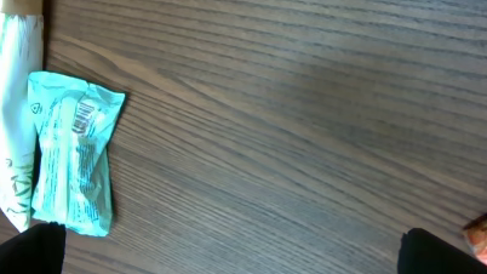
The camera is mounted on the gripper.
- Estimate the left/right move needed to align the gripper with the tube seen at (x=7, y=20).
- 16.4 cm to the left
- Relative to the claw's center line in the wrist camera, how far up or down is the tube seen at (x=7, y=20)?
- 0.8 cm up
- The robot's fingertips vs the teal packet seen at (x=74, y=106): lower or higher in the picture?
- lower
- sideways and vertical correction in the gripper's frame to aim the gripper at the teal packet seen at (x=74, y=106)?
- 12.1 cm to the left, 5.6 cm down
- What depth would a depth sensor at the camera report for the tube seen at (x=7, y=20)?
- 28.4 cm
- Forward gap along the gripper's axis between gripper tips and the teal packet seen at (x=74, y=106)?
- 19.9 cm
